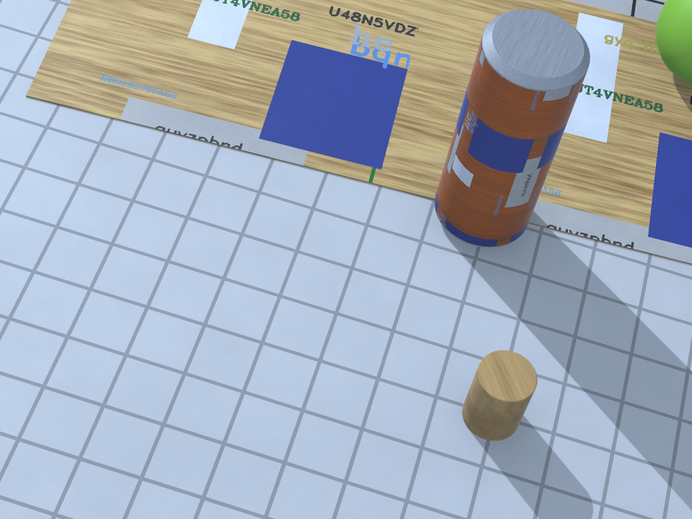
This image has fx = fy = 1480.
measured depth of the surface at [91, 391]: 71.9 centimeters
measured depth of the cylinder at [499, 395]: 70.3 centimeters
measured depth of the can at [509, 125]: 71.8 centimeters
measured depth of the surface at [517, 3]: 91.7 centimeters
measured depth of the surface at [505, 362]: 71.4 centimeters
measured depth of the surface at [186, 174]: 80.5 centimeters
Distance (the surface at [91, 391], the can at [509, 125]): 24.1 centimeters
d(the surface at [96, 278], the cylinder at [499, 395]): 21.5 centimeters
